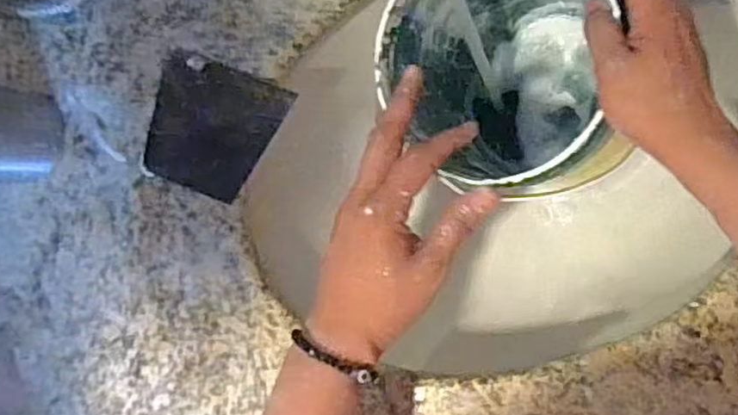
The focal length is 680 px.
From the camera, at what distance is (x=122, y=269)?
1.888 ft

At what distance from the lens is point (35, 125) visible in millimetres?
570

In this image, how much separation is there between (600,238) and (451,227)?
217 millimetres

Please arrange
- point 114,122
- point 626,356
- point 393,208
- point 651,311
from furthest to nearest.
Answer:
point 114,122
point 651,311
point 626,356
point 393,208

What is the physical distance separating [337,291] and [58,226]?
271mm

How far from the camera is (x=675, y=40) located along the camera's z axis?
35.1 centimetres

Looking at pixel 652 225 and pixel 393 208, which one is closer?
pixel 393 208

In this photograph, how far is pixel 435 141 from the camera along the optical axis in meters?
0.439

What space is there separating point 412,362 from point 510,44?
293 millimetres

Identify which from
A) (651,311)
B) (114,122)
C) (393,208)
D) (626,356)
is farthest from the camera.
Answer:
(114,122)

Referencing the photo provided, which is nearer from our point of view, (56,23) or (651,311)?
(651,311)

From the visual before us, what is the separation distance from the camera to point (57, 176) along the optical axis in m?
0.590

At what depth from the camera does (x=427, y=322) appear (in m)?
0.580

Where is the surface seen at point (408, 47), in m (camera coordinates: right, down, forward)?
(0.031, -0.117, 0.494)

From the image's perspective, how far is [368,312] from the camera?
42.2 centimetres

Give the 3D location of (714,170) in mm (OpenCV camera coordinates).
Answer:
(190, -19, 343)

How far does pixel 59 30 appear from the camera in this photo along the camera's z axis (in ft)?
1.933

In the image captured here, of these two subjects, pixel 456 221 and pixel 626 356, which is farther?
pixel 626 356

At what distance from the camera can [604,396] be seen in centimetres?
47.6

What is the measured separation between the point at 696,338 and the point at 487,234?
0.690ft

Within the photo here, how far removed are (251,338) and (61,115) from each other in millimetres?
229

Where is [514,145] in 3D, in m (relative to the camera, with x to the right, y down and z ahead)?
(0.136, -0.056, 0.611)

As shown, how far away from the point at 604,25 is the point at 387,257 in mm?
191
